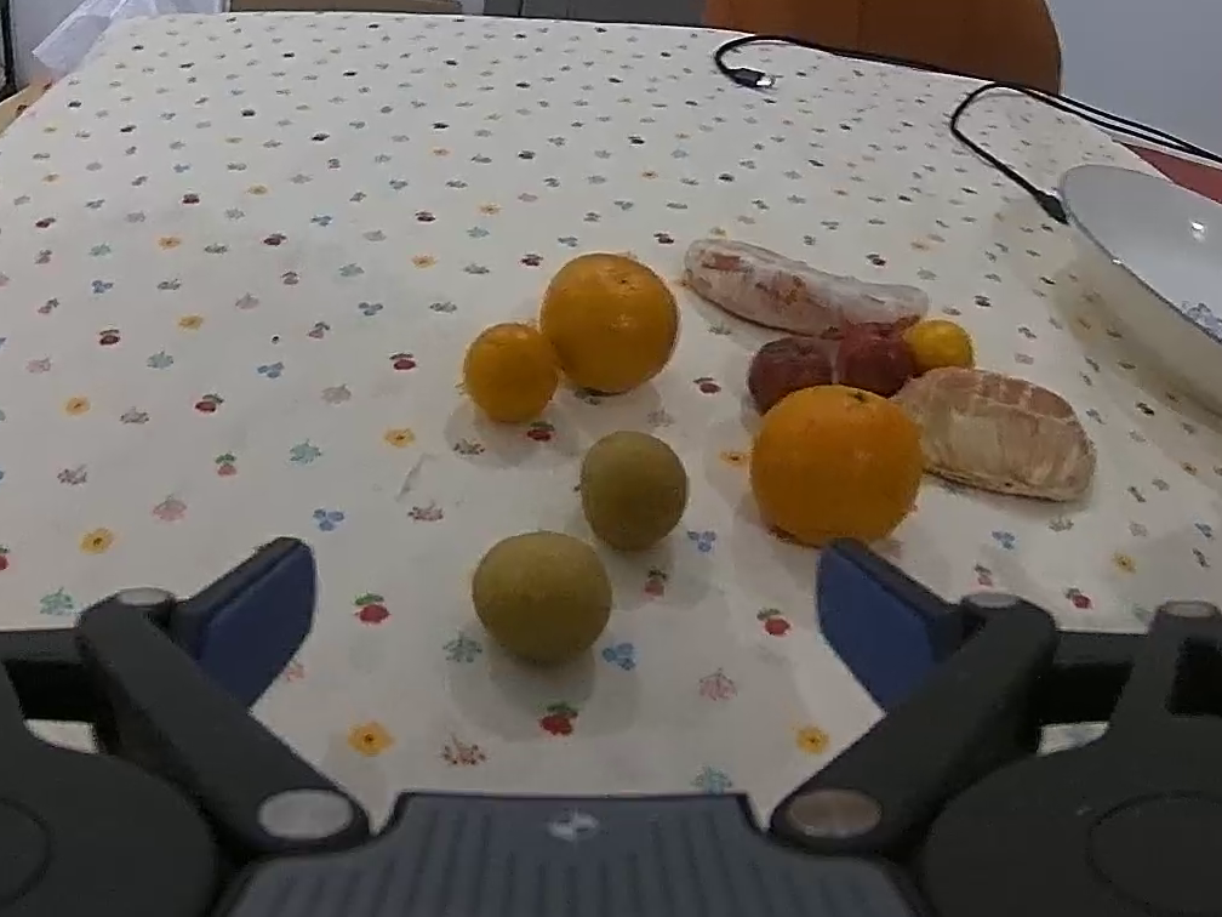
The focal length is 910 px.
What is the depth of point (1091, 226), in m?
0.373
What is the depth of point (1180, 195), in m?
0.410
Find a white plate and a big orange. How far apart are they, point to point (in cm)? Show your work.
White plate: at (1217, 296), depth: about 37.9 cm
Big orange: at (611, 318), depth: about 24.4 cm
Difference in the image plane: about 32.3 cm
Depth difference = 37.9 - 24.4 = 13.5 cm
Distance = sqrt(difference in the image plane^2 + depth difference^2) = sqrt(32.3^2 + 13.5^2) = 35.0 cm
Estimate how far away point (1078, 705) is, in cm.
8.3
